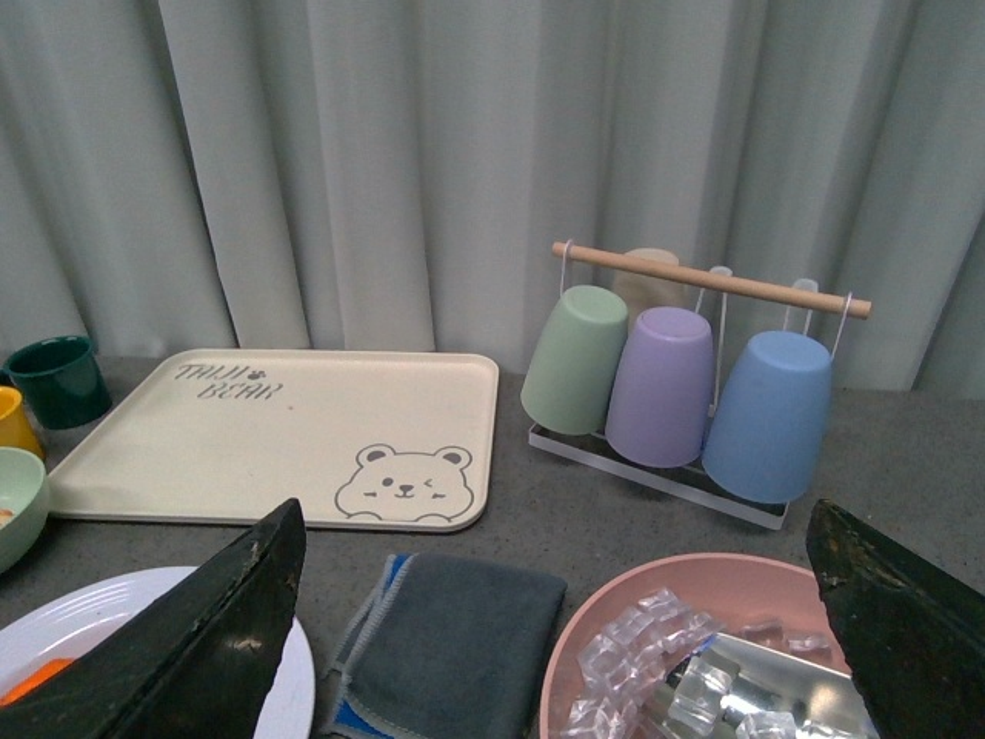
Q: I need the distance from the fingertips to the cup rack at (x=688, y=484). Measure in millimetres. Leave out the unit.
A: 441
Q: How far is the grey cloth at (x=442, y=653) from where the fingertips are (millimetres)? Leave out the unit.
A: 315
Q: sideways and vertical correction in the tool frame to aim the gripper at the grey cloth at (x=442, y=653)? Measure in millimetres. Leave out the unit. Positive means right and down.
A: -40, 266
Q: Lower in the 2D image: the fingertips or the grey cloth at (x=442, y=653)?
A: the grey cloth at (x=442, y=653)
